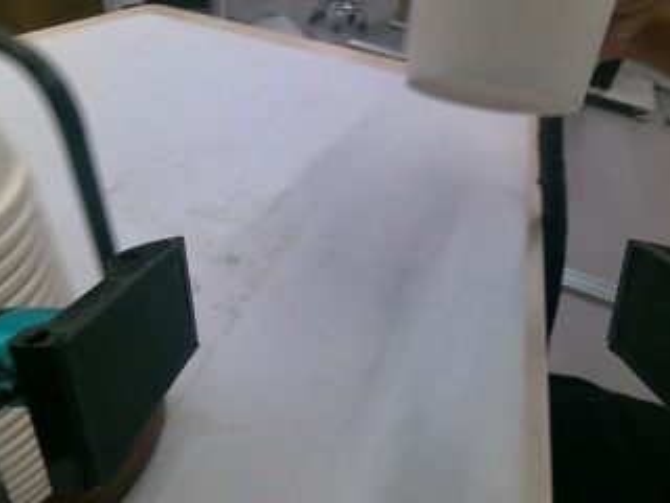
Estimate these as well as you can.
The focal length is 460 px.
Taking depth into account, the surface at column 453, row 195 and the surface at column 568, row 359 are 863 mm apart.
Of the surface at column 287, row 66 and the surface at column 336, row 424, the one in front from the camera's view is the surface at column 336, row 424.
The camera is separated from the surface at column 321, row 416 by 189 mm.
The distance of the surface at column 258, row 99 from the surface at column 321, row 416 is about 331 mm.
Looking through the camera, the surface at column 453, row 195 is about 340 mm away.
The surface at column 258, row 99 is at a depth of 434 mm.
